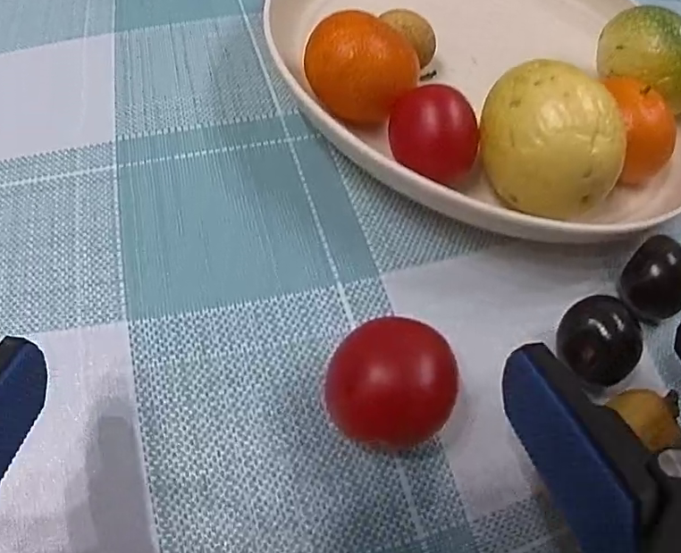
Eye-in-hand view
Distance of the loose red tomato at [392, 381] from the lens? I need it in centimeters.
11.7 centimeters.
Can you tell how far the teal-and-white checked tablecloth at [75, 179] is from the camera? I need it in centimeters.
16.8 centimeters.
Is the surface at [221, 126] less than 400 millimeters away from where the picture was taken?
Yes.
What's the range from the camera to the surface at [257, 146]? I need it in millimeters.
184 millimeters.
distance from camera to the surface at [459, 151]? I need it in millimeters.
160 millimeters.
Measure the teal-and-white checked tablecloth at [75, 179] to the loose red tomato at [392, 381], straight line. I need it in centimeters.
12.5 centimeters.
